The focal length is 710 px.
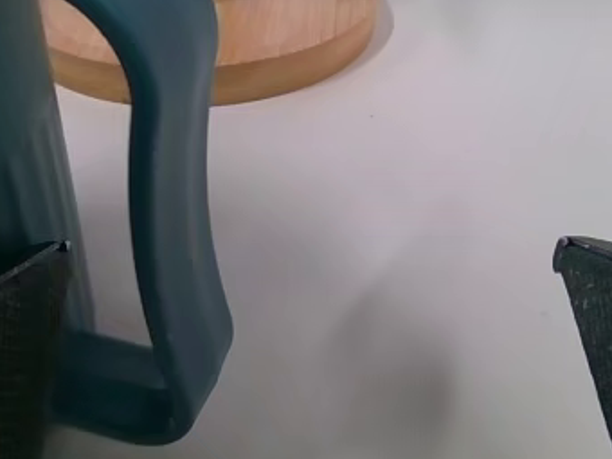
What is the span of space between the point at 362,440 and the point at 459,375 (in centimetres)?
2.3

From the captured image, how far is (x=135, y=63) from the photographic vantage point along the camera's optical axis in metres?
0.068

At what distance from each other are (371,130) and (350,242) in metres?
0.055

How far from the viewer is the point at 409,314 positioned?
143 millimetres

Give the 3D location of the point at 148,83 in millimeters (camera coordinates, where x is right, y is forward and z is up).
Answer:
(-16, 69, 14)

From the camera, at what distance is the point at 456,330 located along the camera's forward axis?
0.140 meters

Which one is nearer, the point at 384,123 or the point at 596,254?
the point at 596,254

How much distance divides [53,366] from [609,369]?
6.8cm

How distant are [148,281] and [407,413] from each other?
6.1 cm

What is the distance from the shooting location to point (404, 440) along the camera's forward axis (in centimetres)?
12.1

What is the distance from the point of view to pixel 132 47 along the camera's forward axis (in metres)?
0.067

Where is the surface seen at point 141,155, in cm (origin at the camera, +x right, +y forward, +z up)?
(-1.7, 7.4, 0.8)

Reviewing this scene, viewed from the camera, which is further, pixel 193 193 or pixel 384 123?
pixel 384 123

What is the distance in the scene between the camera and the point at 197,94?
81 millimetres

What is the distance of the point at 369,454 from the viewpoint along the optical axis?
0.118m

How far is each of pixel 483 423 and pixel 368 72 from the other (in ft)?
0.451

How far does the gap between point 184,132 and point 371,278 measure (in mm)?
79

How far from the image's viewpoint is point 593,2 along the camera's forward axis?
27.3 cm

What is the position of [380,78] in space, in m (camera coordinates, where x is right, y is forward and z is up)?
(0.023, 0.229, 0.048)

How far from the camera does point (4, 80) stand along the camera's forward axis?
0.266ft
